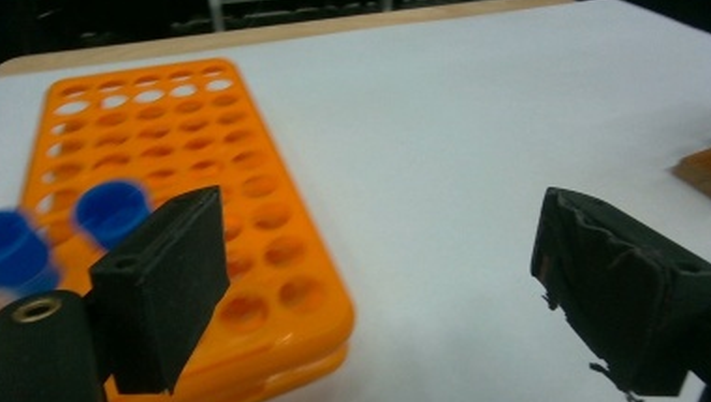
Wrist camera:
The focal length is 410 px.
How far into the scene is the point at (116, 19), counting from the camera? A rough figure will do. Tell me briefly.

1615 millimetres from the camera.

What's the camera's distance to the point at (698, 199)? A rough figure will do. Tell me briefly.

It's 286 millimetres away.

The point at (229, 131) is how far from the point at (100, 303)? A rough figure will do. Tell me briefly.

Looks like 184 millimetres.

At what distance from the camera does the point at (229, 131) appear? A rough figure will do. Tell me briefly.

Depth: 235 millimetres.

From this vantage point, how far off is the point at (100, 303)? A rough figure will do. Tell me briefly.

64 millimetres or so.

